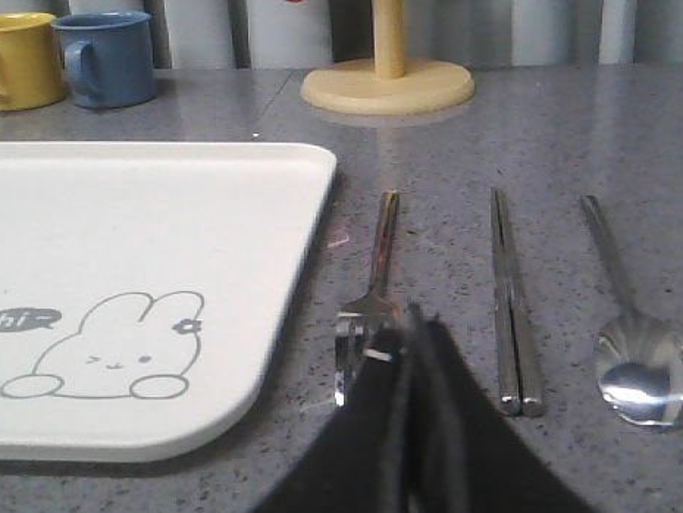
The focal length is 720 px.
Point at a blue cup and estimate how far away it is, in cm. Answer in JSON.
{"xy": [107, 44], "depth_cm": 57.0}
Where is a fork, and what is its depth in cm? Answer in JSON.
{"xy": [363, 316], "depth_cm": 29.2}
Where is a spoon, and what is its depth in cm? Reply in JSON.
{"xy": [649, 379], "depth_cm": 26.0}
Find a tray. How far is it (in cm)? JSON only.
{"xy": [115, 280], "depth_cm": 33.1}
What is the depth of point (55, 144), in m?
0.47
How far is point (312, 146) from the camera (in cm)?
45.5
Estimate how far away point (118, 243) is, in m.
0.37
